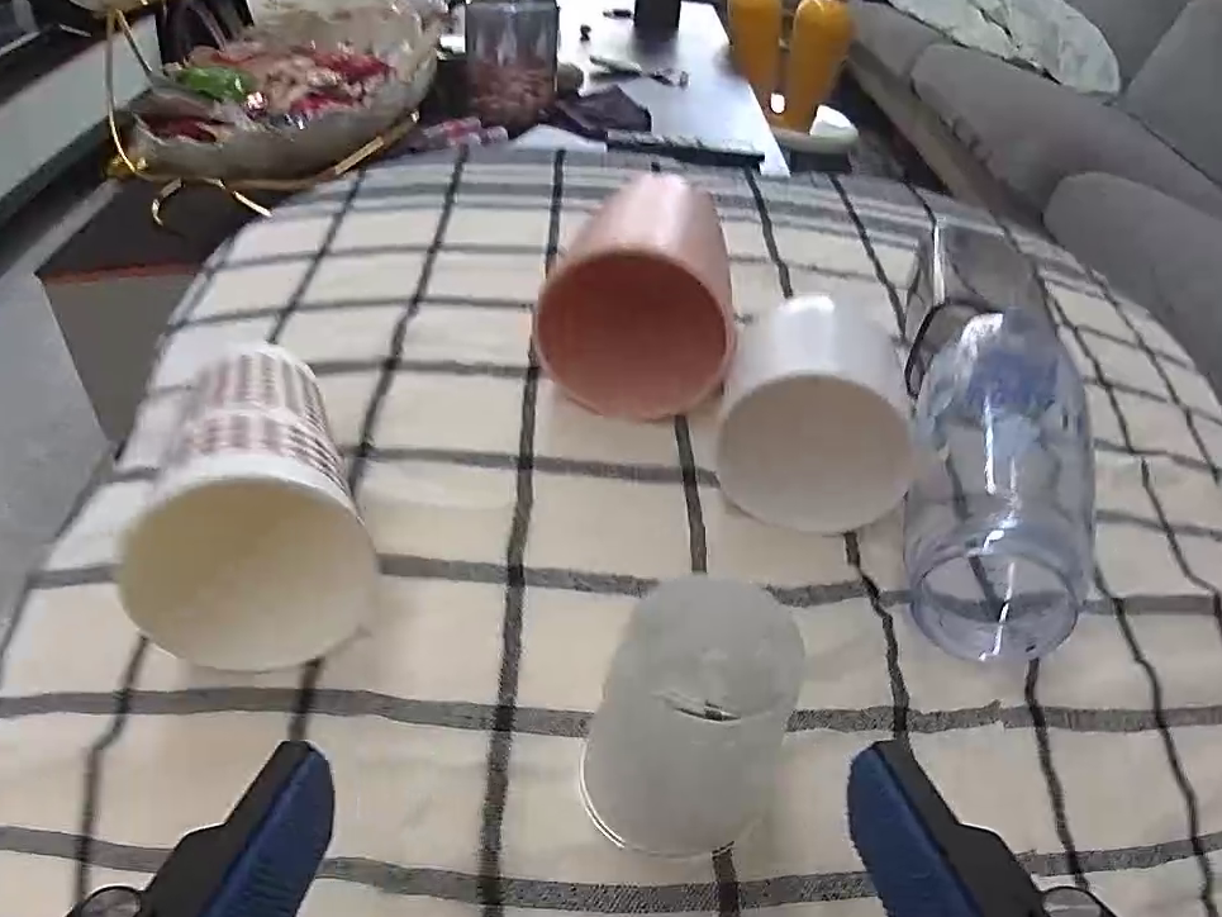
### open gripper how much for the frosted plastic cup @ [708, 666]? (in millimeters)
39

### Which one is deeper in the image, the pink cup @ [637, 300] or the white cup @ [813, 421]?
pink cup

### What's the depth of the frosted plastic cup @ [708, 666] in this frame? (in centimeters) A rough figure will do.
16

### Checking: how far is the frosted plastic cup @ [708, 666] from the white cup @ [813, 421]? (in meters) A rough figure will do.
0.11

